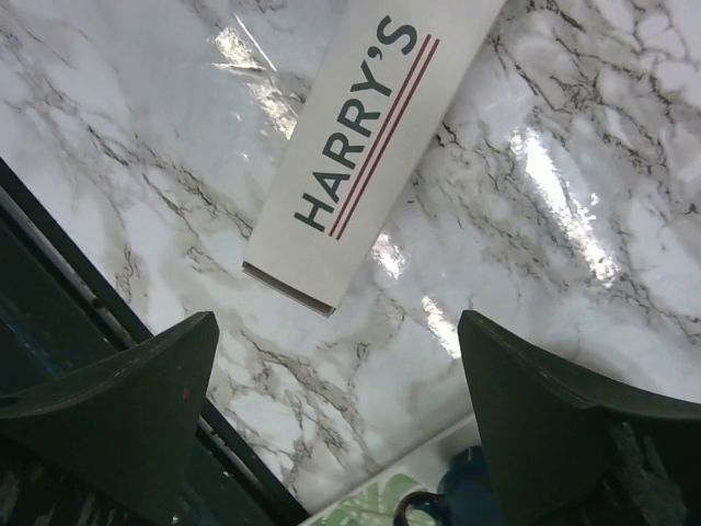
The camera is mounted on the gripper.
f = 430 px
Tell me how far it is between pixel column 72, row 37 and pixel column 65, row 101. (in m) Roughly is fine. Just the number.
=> 0.04
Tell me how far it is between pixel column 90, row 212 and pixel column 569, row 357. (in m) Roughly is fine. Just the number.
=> 0.30
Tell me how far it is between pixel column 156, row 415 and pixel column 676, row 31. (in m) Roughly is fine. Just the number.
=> 0.24
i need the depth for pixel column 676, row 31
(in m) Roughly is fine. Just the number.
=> 0.18
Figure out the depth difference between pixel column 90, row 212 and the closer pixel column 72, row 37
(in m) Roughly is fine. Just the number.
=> 0.04
